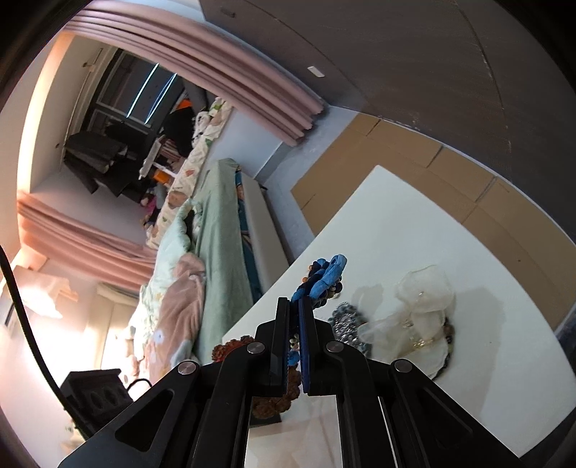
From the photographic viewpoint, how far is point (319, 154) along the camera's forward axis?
1307 millimetres

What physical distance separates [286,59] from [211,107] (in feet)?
2.205

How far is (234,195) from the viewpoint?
1129mm

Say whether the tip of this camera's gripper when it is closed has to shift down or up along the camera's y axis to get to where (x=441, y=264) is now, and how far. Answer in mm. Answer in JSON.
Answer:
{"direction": "up", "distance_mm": 21}

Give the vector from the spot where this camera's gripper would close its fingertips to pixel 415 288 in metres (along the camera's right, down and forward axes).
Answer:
(0.116, 0.002, 0.055)

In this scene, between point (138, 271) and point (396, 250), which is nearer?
point (396, 250)

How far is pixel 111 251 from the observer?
5.263 feet

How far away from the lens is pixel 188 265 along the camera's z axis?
0.704 meters

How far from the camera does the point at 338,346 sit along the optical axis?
0.079m

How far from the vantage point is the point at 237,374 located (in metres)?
0.064

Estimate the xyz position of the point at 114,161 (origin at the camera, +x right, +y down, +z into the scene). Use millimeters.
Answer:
(-1811, -886, 1596)

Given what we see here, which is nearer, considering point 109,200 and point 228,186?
point 228,186

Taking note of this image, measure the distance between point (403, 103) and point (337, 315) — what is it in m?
0.834

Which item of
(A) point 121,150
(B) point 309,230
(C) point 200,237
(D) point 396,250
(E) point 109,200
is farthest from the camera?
(E) point 109,200

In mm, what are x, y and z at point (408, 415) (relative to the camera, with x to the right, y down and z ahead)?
(34, 48, 43)

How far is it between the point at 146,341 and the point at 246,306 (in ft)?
3.296

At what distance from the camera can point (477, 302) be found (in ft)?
0.425

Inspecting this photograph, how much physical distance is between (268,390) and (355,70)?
99.8 cm

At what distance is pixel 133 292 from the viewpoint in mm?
2049

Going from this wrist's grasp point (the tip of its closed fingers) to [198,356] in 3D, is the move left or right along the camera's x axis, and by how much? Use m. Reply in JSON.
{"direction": "left", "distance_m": 0.249}

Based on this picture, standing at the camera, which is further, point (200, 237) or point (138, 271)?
point (138, 271)

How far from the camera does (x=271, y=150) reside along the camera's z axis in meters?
1.650

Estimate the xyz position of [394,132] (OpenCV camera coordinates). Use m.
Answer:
(0.483, -0.541, 0.861)

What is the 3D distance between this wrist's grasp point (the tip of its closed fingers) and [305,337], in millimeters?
42

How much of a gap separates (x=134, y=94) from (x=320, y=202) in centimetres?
425.2

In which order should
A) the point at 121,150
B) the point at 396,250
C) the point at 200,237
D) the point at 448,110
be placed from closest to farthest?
the point at 396,250 → the point at 448,110 → the point at 200,237 → the point at 121,150

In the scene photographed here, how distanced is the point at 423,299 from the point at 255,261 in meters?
0.703
